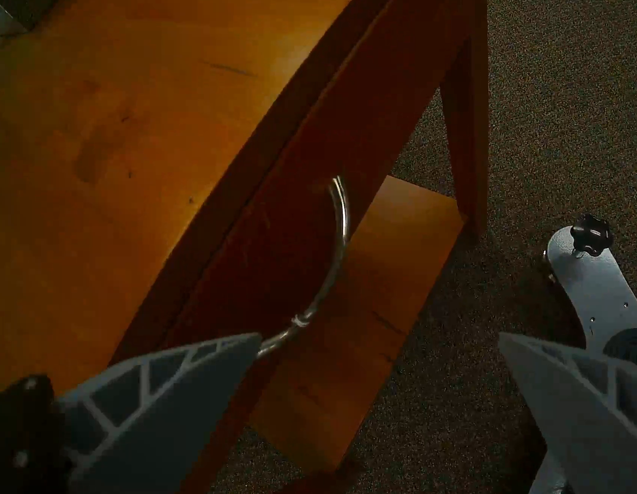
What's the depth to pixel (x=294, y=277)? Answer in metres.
Estimated at 0.199 metres.

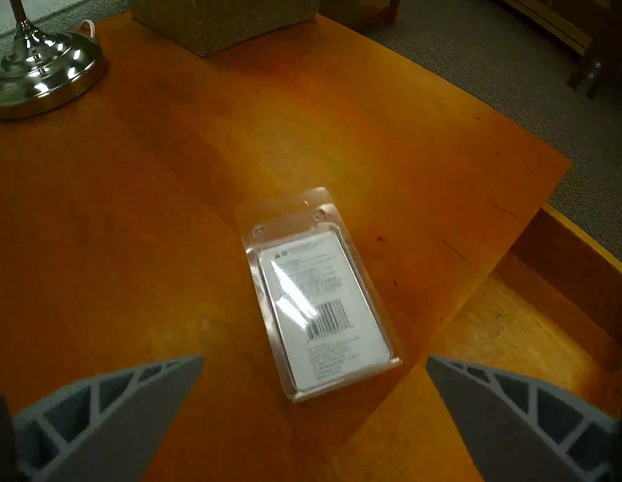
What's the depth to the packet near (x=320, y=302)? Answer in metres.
Estimated at 0.212 metres.

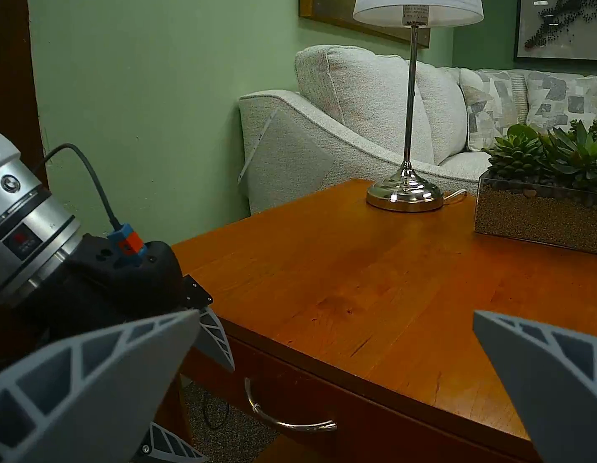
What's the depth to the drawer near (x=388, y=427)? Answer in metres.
Estimated at 0.321 metres.

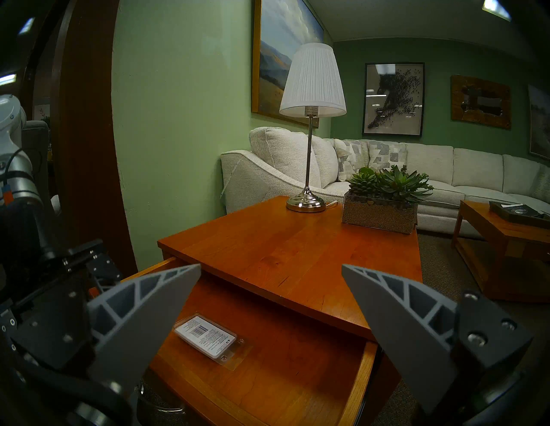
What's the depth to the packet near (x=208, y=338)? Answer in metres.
Estimated at 0.333 metres.

